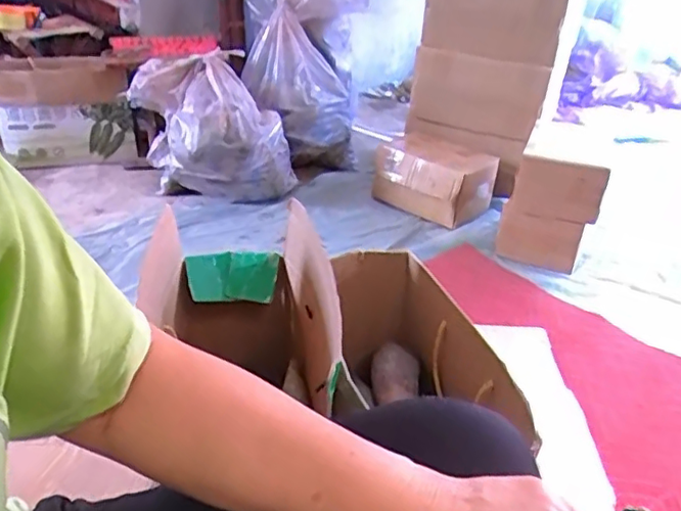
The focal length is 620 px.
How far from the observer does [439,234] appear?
1537 millimetres

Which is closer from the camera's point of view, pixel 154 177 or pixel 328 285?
pixel 328 285

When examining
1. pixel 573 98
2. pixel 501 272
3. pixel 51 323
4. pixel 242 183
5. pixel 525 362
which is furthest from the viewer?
pixel 573 98

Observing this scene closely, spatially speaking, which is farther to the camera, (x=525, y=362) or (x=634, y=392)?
(x=525, y=362)

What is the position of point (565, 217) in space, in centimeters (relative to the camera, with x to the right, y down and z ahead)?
(49.9, -8.5, 137.0)

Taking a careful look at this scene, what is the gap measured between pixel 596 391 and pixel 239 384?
832mm

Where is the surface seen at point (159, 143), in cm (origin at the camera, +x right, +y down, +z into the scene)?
(-49.0, -30.2, 167.2)

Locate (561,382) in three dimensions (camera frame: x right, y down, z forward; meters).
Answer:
(0.368, 0.212, 1.030)

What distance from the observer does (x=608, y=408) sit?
3.267ft

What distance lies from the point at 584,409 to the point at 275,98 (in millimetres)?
1227

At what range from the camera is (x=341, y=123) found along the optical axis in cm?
181.7

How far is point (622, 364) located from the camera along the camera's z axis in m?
1.11

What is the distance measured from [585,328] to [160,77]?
3.955 feet

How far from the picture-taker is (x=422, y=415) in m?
0.40

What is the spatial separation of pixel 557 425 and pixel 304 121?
3.866 feet

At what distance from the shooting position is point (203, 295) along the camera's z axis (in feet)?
2.70

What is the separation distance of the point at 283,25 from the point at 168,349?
61.16 inches

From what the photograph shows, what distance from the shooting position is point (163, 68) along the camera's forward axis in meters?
1.64

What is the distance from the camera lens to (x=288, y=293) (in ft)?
2.84

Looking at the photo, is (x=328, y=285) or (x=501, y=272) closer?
(x=328, y=285)

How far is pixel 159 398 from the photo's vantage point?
0.35 meters

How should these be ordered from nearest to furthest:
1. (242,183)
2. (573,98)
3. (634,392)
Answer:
(634,392) → (242,183) → (573,98)

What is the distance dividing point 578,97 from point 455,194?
4.226ft
